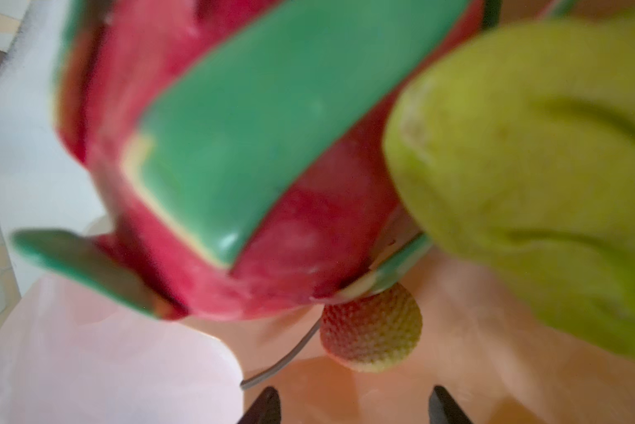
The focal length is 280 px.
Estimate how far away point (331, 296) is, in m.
0.07
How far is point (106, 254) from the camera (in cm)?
5.8
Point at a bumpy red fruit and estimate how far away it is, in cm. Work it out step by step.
Position in the image: (370, 330)
Edge pixels: (323, 348), (421, 317)
Span in pixels = √((421 − 323)² + (348 − 317)²) = 103 px
Physical span ≈ 3.8 cm
Depth = focal length × physical span ÷ span in pixels = 280 × 3.8 ÷ 103 = 10.3 cm
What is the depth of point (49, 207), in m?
0.36
